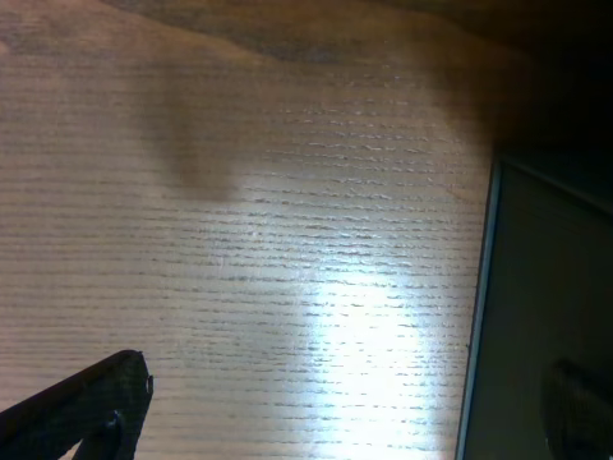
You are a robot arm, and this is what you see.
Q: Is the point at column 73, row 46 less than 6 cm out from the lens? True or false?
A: false
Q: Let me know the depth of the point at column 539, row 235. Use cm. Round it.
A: 11 cm
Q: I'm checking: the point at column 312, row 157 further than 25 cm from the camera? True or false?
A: false
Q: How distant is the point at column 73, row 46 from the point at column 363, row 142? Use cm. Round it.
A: 9 cm
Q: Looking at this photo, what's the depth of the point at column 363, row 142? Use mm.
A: 138 mm
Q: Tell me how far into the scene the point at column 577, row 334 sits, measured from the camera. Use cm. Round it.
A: 9 cm
